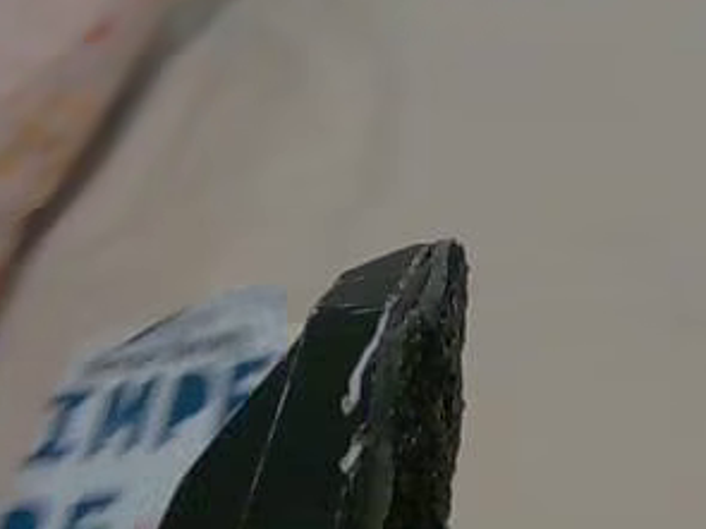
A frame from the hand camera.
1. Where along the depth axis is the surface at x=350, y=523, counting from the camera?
~6.6 centimeters.
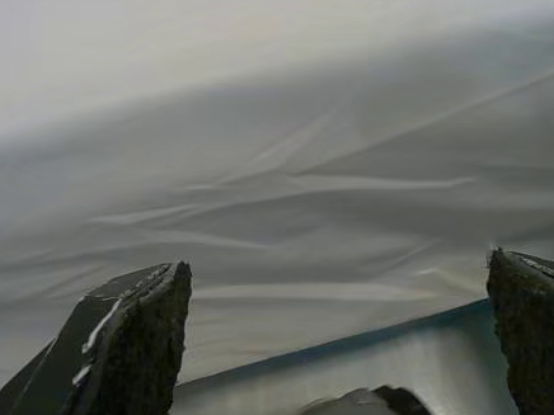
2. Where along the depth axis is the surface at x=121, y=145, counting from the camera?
~17.7 centimeters.
